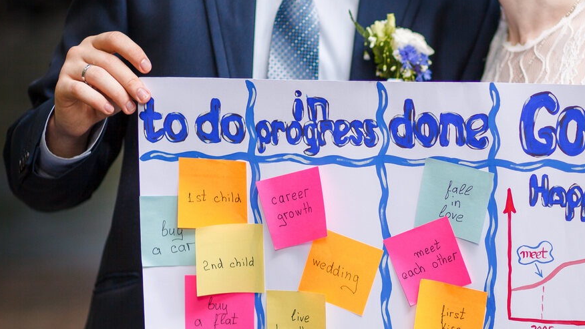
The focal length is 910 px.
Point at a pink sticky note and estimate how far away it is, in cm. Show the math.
Position in the image: (427, 257)
Edge pixels: (390, 257), (461, 256)
Size in the image = sqrt((461 - 390)^2 + (257 - 256)^2) = 71 px
Physical size: about 8.0 cm
Depth = focal length * physical size / size in the image = 910 * 8.0 / 71 = 102.5 cm
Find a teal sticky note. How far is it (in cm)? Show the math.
Position in the image: (454, 197)
Edge pixels: (423, 169), (482, 223)
Size in the image = sqrt((482 - 423)^2 + (223 - 169)^2) = 80 px
Physical size: about 8.9 cm
Depth = focal length * physical size / size in the image = 910 * 8.9 / 80 = 101.2 cm
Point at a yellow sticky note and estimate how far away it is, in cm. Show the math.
Position in the image: (341, 271)
Edge pixels: (309, 251), (369, 287)
Size in the image = sqrt((369 - 309)^2 + (287 - 251)^2) = 70 px
Physical size: about 7.9 cm
Depth = focal length * physical size / size in the image = 910 * 7.9 / 70 = 102.7 cm
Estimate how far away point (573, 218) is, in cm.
99.9
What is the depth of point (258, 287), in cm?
103.5
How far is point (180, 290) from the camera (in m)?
1.041
